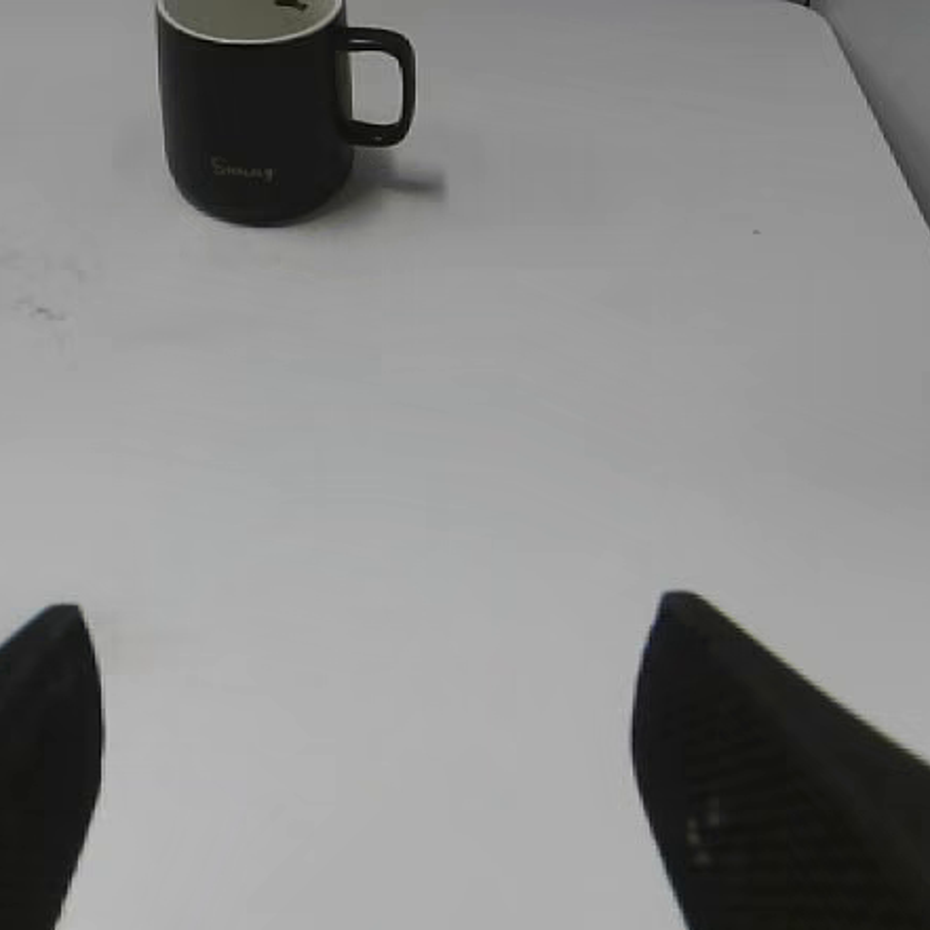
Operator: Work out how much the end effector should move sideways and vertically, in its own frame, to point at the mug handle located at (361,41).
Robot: In the gripper's own frame, pointing the fingers straight at the mug handle located at (361,41) calls for a shift of 0.1 inches right and 2.2 inches up.
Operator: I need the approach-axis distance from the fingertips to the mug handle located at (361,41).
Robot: Along where the gripper points, the separation between its tips and the mug handle located at (361,41) is 15.1 inches.
